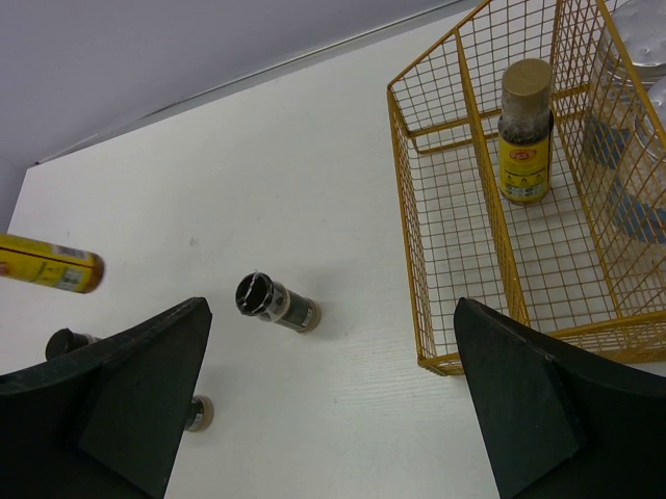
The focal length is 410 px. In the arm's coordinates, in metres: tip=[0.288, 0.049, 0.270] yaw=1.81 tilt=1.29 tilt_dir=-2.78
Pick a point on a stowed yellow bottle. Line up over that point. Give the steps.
Stowed yellow bottle: at (31, 260)
Spot straight below the gripper: (423, 362)
Gap right in the picture: about -0.324 m
Gap up in the picture: about 0.093 m
Picture right, in the arm's axes = (cos(yaw), sin(yaw)) = (cos(1.81), sin(1.81)) = (-0.237, 0.972)
Picture up, in the arm's axes = (-sin(yaw), cos(yaw)) = (-0.972, -0.237)
Move = gap right * picture right + gap up * picture up = -0.324 * (-0.237, 0.972) + 0.093 * (-0.972, -0.237) = (-0.014, -0.337) m
Target = tip + move = (0.288, 0.049) + (-0.014, -0.337) = (0.274, -0.288) m
Distance to move = sqrt((-0.014)^2 + (-0.337)^2) = 0.337 m
Already lined up (within 0.02 m)? 0.337 >= 0.02, so no
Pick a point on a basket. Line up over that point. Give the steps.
Basket: at (567, 264)
Spot straight below the gripper: (423, 362)
Gap right in the picture: about 0.115 m
Gap up in the picture: about 0.093 m
Picture right, in the arm's axes = (cos(yaw), sin(yaw)) = (cos(1.81), sin(1.81)) = (-0.237, 0.972)
Picture up, in the arm's axes = (-sin(yaw), cos(yaw)) = (-0.972, -0.237)
Move = gap right * picture right + gap up * picture up = 0.115 * (-0.237, 0.972) + 0.093 * (-0.972, -0.237) = (-0.118, 0.090) m
Target = tip + move = (0.288, 0.049) + (-0.118, 0.090) = (0.170, 0.139) m
Distance to move = sqrt((-0.118)^2 + 0.090^2) = 0.148 m
Already lined up (within 0.02 m)? 0.148 >= 0.02, so no
